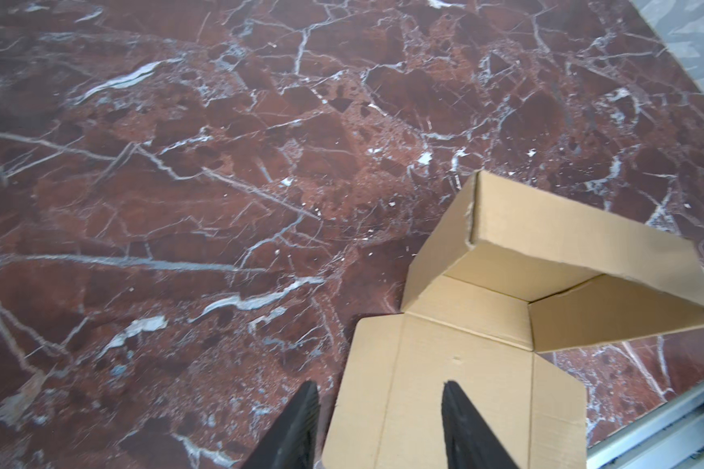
(1) Estimate the distance between the fingertips and the cardboard box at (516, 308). [millimeters]
Solution: Approx. 259 mm
